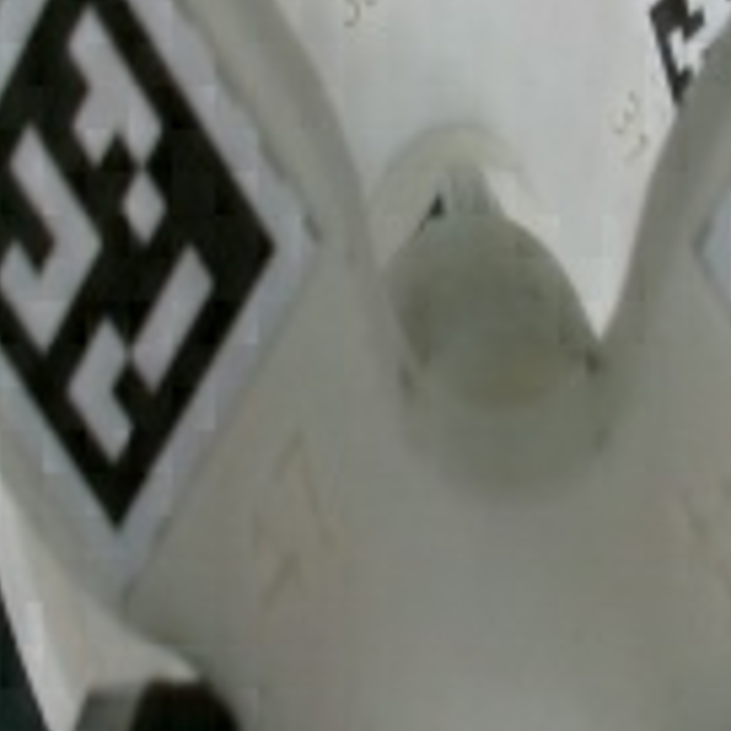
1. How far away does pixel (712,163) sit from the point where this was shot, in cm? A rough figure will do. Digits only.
6
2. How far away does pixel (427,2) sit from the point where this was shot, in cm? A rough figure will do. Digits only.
18
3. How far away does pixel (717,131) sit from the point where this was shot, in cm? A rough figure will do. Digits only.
6
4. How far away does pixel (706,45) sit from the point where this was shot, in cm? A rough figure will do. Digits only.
17
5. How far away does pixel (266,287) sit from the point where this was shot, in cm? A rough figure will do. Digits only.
6
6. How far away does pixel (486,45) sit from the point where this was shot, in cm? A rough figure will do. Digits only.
18
